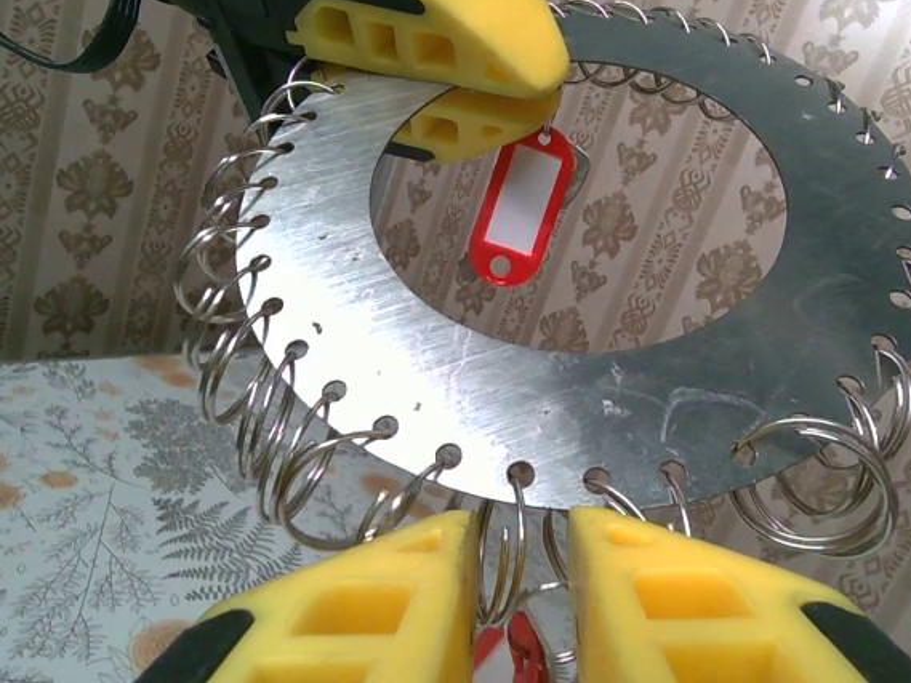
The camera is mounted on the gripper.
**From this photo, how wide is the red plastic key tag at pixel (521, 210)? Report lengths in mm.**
22

